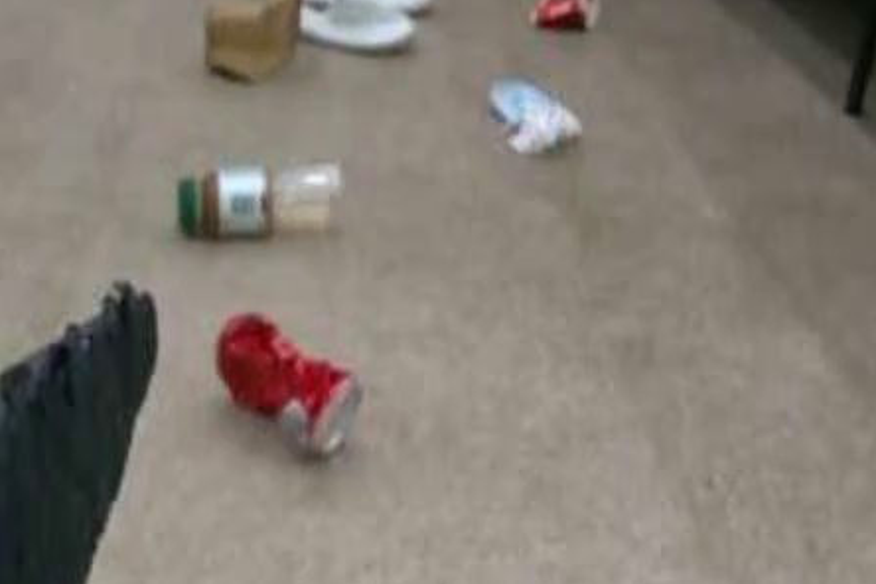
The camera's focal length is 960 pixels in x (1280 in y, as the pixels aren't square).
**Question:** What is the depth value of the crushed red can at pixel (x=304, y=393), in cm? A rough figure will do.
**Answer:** 72 centimeters or so.

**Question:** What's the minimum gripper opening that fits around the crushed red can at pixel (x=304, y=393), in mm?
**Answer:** I'd say 55 millimeters.

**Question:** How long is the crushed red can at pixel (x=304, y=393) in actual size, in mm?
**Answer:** close to 121 millimeters

